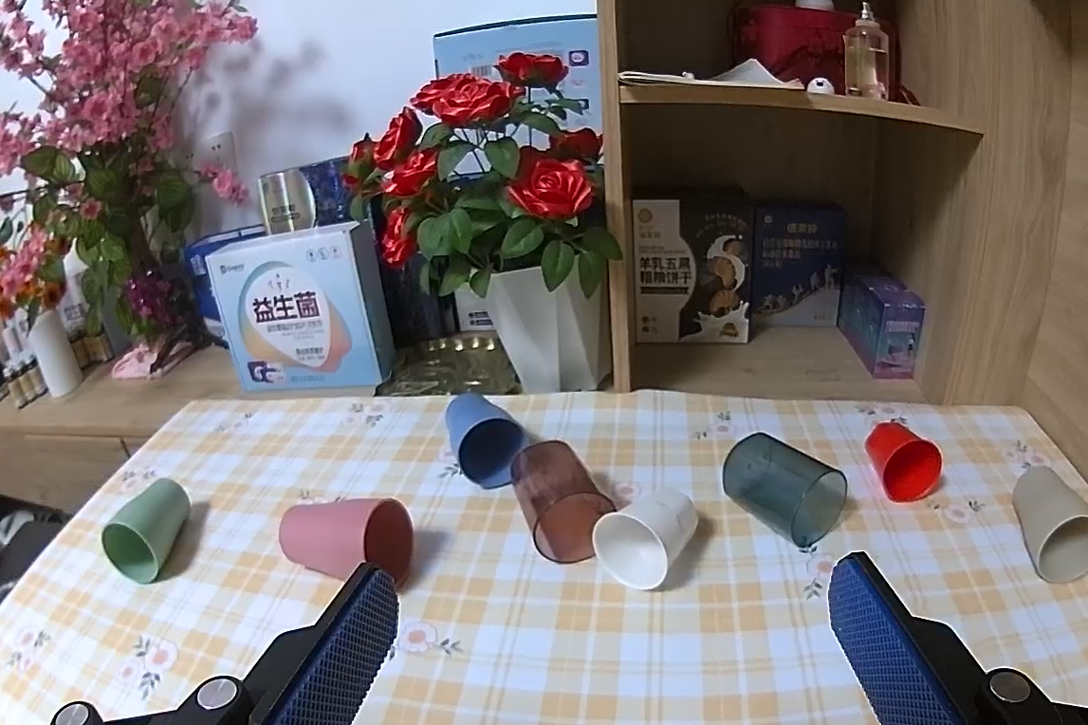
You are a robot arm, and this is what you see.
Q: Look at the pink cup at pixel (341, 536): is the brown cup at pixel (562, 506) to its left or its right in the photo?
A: right
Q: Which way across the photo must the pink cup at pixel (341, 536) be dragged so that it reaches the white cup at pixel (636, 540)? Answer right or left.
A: right
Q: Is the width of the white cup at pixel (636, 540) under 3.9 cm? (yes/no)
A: no
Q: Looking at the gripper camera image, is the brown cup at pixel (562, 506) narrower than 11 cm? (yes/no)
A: yes
